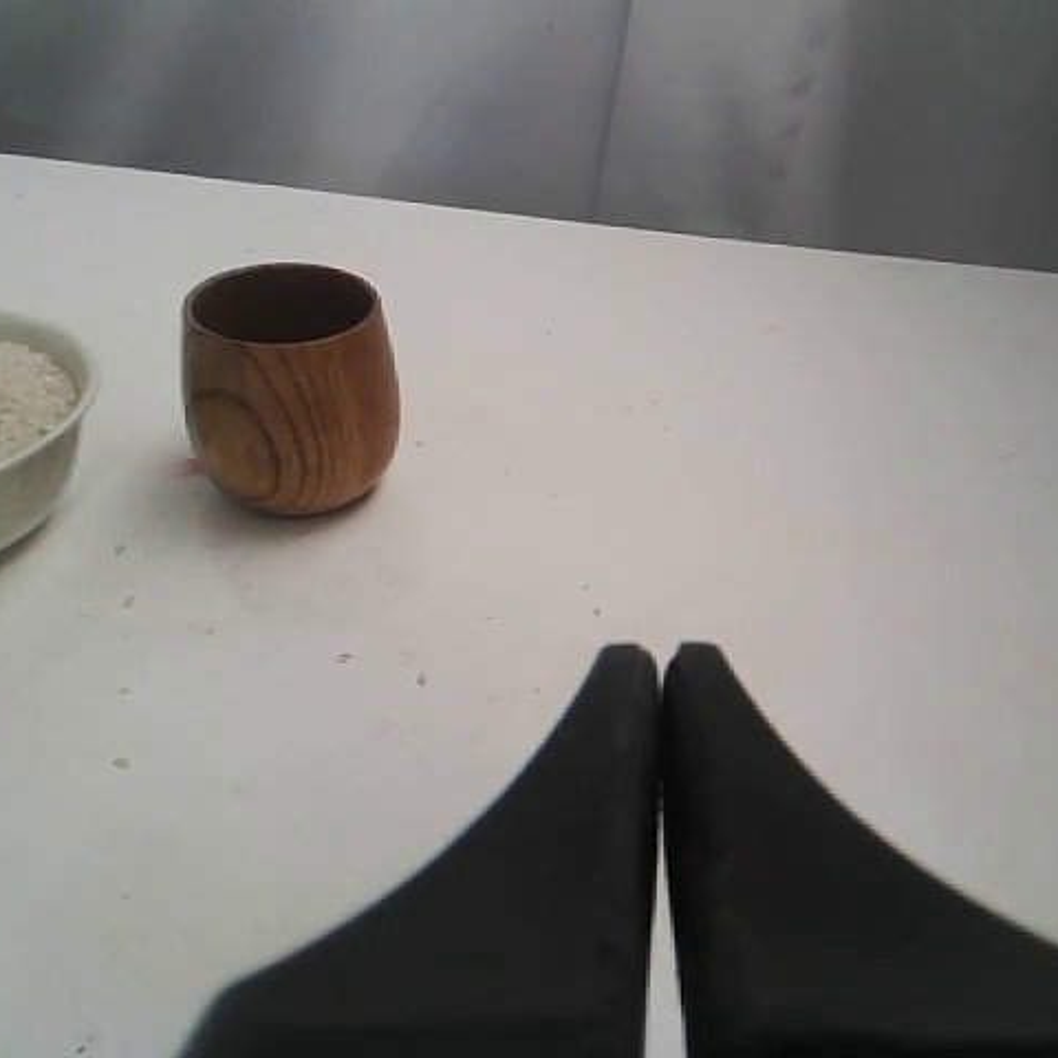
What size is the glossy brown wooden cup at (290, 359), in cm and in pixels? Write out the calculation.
Physical size ≈ 9.8 cm
Endpoints: (290, 263), (290, 514)
Size in pixels = 514 − 263 = 251 px
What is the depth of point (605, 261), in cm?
65.5
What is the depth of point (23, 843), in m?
0.298
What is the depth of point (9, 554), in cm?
38.7
